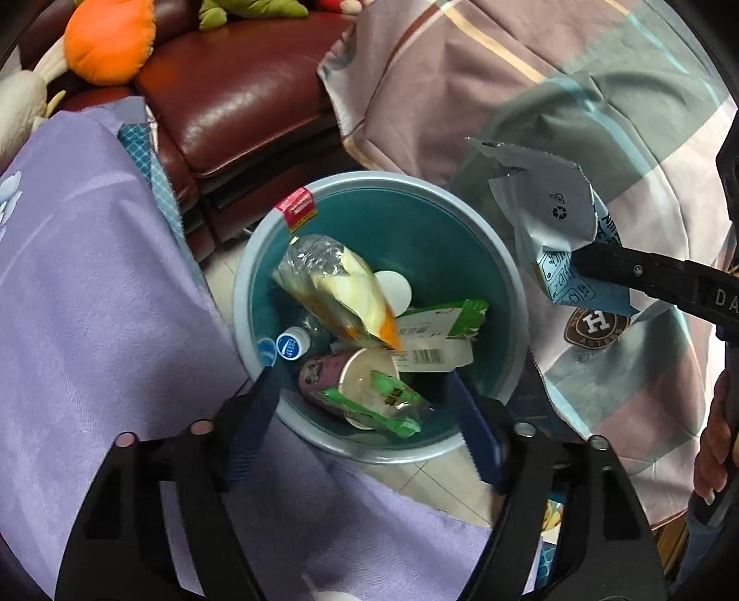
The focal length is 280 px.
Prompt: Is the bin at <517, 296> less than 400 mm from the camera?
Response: yep

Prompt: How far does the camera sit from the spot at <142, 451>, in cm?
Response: 6.1 cm

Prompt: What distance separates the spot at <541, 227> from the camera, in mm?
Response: 108 mm

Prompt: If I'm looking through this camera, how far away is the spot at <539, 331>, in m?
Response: 0.243 m

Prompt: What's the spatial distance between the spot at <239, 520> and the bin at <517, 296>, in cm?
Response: 24.8 cm

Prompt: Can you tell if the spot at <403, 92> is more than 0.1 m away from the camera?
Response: yep

